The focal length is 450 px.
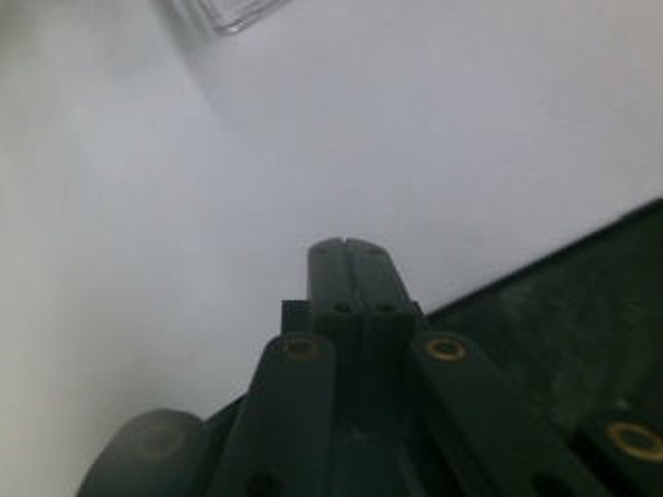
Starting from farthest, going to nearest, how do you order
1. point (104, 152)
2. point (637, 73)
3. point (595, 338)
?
point (104, 152), point (637, 73), point (595, 338)

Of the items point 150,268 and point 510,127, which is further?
point 150,268

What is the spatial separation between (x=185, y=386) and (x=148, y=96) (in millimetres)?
120

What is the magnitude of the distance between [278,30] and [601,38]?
4.33 inches

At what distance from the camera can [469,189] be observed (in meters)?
0.135

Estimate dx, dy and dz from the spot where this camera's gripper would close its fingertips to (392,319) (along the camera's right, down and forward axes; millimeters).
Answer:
(8, 6, -36)

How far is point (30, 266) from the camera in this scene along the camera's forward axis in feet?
0.573

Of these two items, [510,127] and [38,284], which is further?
[38,284]

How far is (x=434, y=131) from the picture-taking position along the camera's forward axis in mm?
144

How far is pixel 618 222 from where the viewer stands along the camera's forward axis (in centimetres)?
12.2

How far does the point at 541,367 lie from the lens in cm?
9.6

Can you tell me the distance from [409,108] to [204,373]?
0.108 meters

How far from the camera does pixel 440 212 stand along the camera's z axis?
0.135 meters

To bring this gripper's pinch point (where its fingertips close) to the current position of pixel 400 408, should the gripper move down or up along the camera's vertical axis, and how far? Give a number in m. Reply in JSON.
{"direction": "down", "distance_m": 0.021}

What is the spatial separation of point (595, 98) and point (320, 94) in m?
0.085

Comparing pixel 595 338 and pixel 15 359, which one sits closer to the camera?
pixel 595 338

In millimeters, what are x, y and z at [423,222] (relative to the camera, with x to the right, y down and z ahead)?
(27, -8, 136)

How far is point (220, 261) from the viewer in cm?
15.0

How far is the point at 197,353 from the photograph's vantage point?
143 mm

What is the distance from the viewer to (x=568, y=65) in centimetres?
13.8

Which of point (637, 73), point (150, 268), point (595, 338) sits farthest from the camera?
point (150, 268)

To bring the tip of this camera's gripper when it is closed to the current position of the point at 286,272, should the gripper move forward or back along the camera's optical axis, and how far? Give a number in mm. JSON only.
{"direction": "forward", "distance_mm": 30}

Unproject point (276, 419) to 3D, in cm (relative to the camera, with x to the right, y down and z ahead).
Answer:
(-0.7, 2.1, 5.6)

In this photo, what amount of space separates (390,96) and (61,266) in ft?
0.458

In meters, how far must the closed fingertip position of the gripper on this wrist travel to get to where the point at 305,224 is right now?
0.038

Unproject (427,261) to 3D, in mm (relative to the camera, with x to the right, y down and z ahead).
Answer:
(28, 4, 132)
